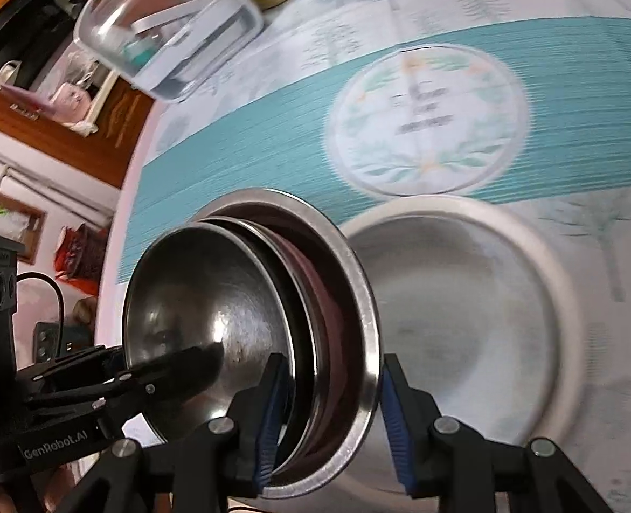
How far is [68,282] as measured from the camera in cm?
121.7

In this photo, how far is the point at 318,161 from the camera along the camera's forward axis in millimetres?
320

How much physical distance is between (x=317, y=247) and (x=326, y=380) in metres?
0.052

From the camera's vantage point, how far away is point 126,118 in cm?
130.5

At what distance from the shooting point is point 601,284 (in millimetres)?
160

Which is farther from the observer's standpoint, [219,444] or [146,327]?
[146,327]

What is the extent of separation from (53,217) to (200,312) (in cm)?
162.7

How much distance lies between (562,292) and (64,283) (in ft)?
5.576

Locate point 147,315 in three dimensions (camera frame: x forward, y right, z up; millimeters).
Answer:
(161, -92, -31)

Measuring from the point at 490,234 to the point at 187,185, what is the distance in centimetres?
39.0

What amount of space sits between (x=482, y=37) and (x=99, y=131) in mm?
1482

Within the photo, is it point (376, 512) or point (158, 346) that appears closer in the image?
point (158, 346)

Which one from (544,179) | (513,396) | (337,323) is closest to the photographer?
(337,323)

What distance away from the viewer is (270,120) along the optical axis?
38.4 centimetres

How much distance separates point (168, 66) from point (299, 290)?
1.824 ft

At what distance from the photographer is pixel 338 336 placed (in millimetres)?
118

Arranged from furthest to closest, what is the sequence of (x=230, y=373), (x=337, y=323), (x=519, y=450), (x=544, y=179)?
1. (x=544, y=179)
2. (x=230, y=373)
3. (x=337, y=323)
4. (x=519, y=450)

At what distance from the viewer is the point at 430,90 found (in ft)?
0.913

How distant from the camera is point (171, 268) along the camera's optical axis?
15.7 cm

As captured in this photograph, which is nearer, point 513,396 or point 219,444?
point 219,444

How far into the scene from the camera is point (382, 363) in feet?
0.367

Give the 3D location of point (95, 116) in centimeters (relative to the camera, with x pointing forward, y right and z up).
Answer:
(113.5, -98.4, 63.9)

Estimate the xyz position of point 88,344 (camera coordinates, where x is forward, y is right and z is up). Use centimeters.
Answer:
(120.5, -104.5, -37.7)
